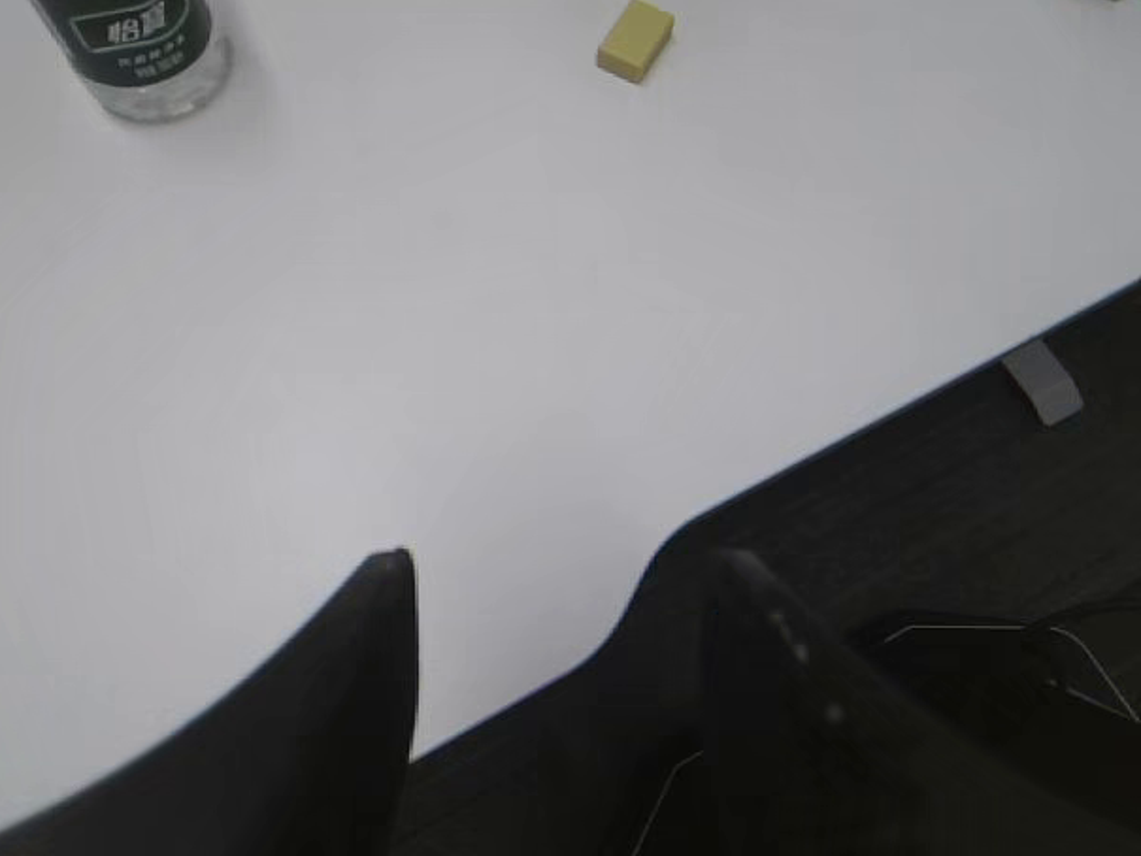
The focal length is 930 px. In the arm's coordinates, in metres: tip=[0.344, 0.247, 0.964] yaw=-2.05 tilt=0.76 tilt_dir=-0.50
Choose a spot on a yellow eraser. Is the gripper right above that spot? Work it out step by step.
Yellow eraser: pixel (636, 40)
Where the gripper would land: (536, 709)
Gap right in the image: about 0.039 m
Gap up in the image: about 0.259 m
Image right, in the arm's axes = (cos(yaw), sin(yaw)) = (cos(-2.05), sin(-2.05)) = (-0.461, -0.887)
Image up, in the arm's axes = (-sin(yaw), cos(yaw)) = (0.887, -0.461)
Move = gap right * image right + gap up * image up = 0.039 * (-0.461, -0.887) + 0.259 * (0.887, -0.461) = (0.212, -0.154) m
Goal = tip + move = (0.344, 0.247) + (0.212, -0.154) = (0.556, 0.093) m
Length of the move = sqrt(0.212^2 + (-0.154)^2) = 0.262 m
Lined up (within 0.02 m)? 0.262 >= 0.02, so no
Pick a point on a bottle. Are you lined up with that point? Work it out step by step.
Bottle: pixel (125, 12)
Where the gripper would land: (536, 709)
Gap right in the image: about -0.144 m
Gap up in the image: about 0.221 m
Image right, in the arm's axes = (cos(yaw), sin(yaw)) = (cos(-2.05), sin(-2.05)) = (-0.461, -0.887)
Image up, in the arm's axes = (-sin(yaw), cos(yaw)) = (0.887, -0.461)
Move = gap right * image right + gap up * image up = -0.144 * (-0.461, -0.887) + 0.221 * (0.887, -0.461) = (0.262, 0.026) m
Goal = tip + move = (0.344, 0.247) + (0.262, 0.026) = (0.606, 0.273) m
Length of the move = sqrt(0.262^2 + 0.026^2) = 0.263 m
Lined up (within 0.02 m)? 0.263 >= 0.02, so no
